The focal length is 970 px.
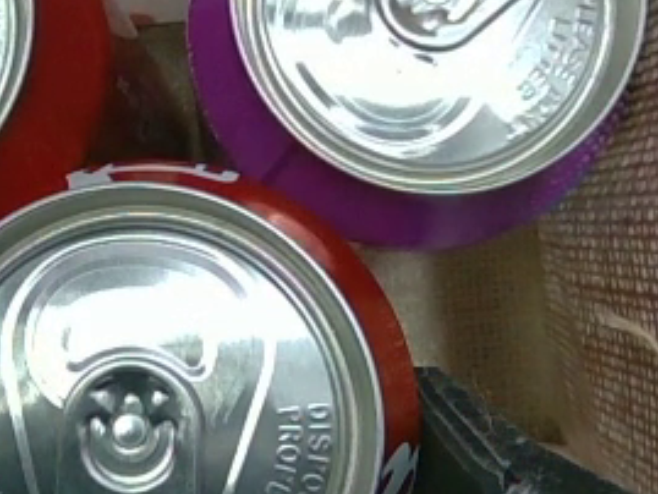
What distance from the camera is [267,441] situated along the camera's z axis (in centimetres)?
10.1

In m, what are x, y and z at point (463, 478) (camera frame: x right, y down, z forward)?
(0.014, 0.024, 0.104)

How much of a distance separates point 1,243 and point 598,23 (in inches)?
3.16

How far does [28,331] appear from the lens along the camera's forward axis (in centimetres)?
10.0

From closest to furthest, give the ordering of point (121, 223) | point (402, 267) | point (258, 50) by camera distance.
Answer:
point (121, 223), point (258, 50), point (402, 267)

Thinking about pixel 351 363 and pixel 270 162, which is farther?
pixel 270 162

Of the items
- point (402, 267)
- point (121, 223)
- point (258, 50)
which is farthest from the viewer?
point (402, 267)

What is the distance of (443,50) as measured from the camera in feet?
0.419

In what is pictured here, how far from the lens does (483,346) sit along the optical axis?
0.791ft

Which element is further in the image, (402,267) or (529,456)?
(402,267)

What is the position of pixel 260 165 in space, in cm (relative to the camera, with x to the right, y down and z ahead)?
(-0.9, -1.1, 13.1)

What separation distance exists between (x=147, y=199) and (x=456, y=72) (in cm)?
4.8

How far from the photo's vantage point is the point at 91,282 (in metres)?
0.101

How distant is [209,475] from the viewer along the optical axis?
10.1cm

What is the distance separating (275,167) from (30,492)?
0.054 metres

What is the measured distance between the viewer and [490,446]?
0.354ft

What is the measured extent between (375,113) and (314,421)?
0.044 metres

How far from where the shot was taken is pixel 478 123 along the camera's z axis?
12.9cm

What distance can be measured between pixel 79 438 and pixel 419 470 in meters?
0.045

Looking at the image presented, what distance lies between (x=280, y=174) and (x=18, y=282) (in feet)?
0.138

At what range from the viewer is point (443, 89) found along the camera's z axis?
5.04 inches

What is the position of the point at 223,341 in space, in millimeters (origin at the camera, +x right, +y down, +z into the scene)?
(-11, 10, 101)

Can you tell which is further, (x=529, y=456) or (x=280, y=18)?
(x=280, y=18)
